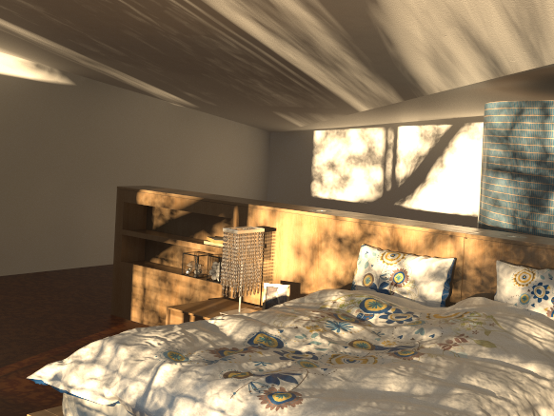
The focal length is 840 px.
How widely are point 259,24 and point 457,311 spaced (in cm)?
205

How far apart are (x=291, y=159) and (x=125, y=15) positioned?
16.5ft

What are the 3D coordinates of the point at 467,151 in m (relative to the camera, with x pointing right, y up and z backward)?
(1.94, 0.57, -8.58)

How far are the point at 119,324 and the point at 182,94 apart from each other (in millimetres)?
2918

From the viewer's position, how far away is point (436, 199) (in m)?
8.84

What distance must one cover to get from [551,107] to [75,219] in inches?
192

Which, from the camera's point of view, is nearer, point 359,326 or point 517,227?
point 359,326

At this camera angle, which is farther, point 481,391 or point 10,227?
point 10,227

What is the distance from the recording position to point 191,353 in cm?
330

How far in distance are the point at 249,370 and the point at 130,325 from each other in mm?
3196

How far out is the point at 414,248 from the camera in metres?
4.67

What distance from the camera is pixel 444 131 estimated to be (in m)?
8.75

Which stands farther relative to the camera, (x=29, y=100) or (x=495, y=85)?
(x=29, y=100)

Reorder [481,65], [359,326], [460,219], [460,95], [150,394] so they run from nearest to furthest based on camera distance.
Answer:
[150,394] → [359,326] → [481,65] → [460,95] → [460,219]

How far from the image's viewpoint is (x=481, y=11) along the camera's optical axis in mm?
4032

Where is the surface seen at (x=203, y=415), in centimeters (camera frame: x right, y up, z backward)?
(-25, -69, -287)

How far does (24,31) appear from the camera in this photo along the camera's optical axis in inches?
247

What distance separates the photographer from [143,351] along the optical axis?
325 cm

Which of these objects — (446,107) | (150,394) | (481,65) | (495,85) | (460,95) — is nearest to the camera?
(150,394)

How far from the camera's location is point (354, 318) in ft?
13.1

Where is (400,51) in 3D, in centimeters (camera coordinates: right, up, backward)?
(75, 95, -510)

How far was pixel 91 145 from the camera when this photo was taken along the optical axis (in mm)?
8261

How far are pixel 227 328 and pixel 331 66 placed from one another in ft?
8.79
